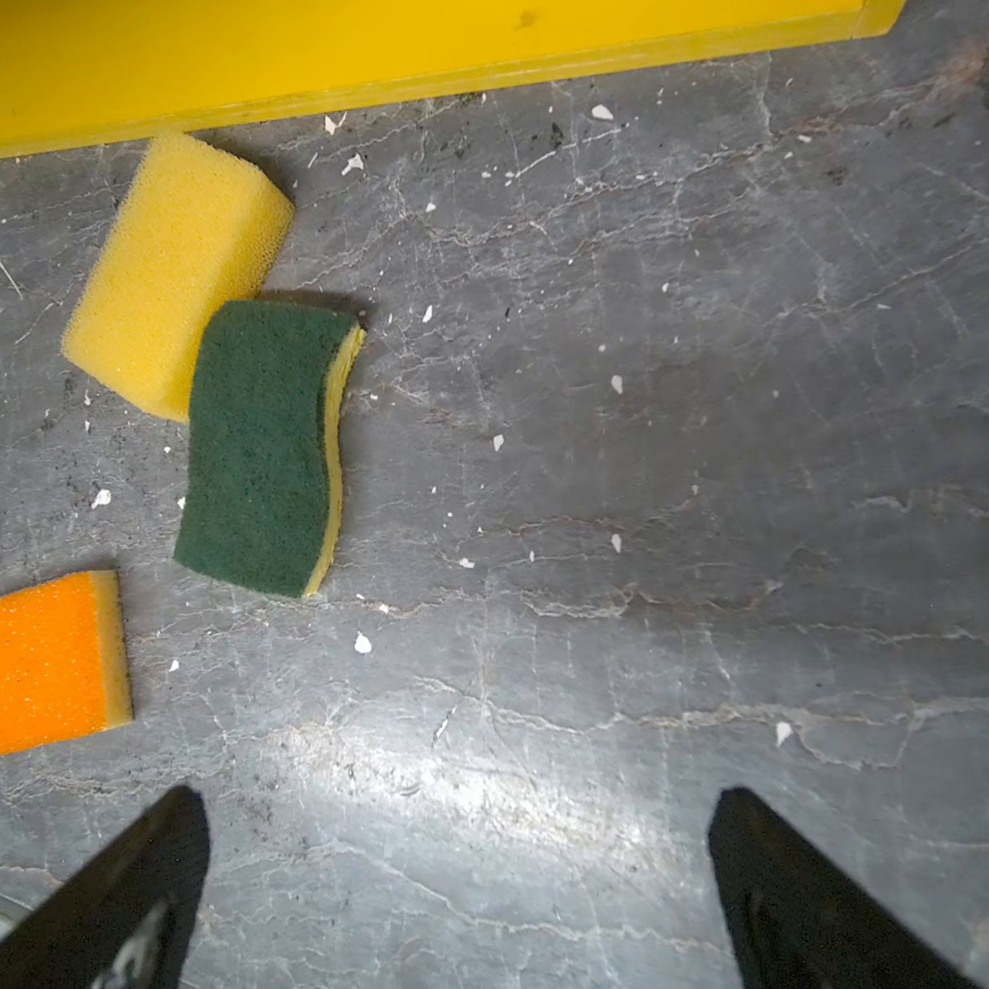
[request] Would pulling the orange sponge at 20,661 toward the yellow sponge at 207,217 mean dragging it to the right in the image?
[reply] yes
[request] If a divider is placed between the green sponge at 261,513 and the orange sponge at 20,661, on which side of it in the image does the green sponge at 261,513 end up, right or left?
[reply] right
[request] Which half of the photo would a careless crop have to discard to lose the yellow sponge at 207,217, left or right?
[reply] left
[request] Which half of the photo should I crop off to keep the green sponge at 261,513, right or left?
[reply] right
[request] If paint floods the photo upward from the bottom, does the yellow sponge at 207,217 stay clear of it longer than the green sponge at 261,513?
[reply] yes
